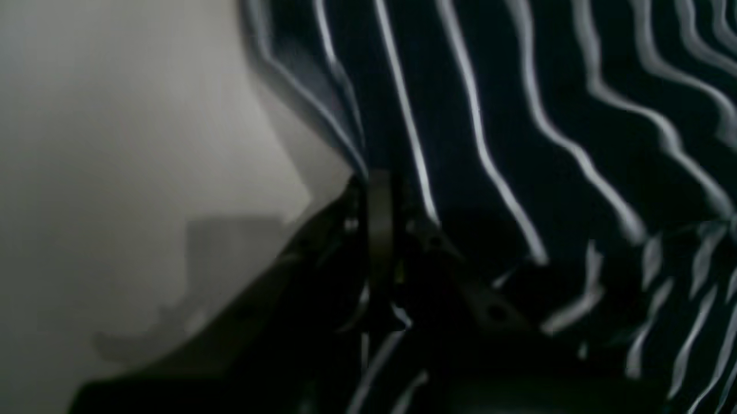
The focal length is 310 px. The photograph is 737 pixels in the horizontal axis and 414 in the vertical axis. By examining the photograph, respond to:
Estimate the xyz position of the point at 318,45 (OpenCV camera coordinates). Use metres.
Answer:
(-0.023, -0.066, 0.125)

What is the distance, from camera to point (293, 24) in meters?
0.12

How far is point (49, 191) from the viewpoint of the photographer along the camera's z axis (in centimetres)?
14.6

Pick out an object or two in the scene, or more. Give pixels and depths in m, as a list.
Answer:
- table (115, 115): 0.140 m

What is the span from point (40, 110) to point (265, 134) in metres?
0.11

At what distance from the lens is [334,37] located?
0.409ft

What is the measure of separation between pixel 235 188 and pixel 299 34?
0.234ft

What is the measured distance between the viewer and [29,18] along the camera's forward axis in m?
0.14

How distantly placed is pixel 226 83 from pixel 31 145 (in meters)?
0.10

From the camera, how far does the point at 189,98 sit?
0.14m

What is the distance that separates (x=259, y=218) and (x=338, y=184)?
4.0cm

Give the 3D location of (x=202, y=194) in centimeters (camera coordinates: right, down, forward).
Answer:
(-7.9, -0.7, 14.3)

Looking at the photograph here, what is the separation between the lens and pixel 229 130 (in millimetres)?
139

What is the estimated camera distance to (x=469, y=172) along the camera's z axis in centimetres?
13.6

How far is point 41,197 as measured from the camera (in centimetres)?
14.6
